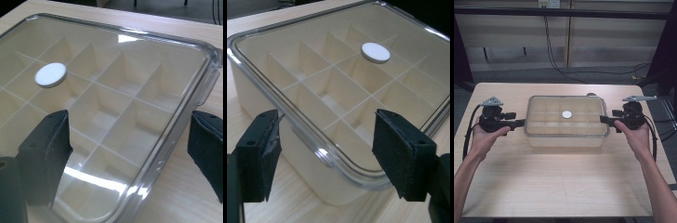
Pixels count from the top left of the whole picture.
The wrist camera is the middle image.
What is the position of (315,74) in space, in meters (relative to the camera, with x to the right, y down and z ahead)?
(-0.028, -0.044, 0.240)

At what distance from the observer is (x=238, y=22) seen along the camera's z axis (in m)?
0.346

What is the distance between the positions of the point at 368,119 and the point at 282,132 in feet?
0.396

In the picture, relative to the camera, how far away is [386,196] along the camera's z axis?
22.4cm

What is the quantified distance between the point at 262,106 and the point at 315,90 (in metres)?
0.096

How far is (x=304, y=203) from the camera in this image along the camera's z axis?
191mm

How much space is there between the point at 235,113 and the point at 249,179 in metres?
0.185

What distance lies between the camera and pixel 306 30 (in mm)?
275

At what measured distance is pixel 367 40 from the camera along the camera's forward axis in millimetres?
338

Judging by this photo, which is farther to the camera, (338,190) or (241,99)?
(241,99)

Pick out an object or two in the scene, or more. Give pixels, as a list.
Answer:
- transparent lid [351,79]

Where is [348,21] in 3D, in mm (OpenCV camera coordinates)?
(15, -151, 340)

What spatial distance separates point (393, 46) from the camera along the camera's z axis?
375 mm

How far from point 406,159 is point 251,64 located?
6.03 inches

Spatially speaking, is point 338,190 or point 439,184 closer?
point 439,184

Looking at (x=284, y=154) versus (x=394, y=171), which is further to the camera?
(x=284, y=154)

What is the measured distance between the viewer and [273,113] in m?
0.093

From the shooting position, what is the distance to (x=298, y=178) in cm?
20.4
